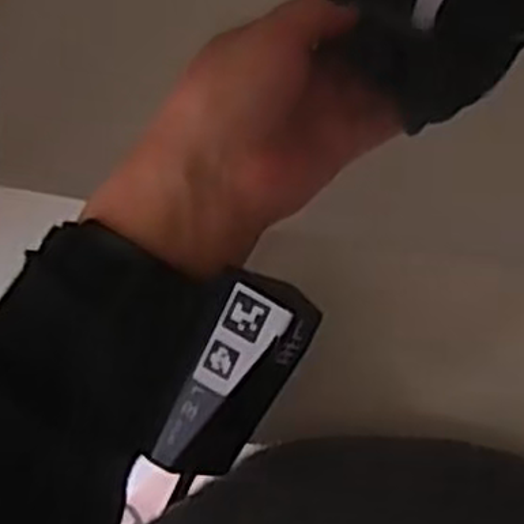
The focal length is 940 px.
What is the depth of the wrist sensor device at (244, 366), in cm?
30.6
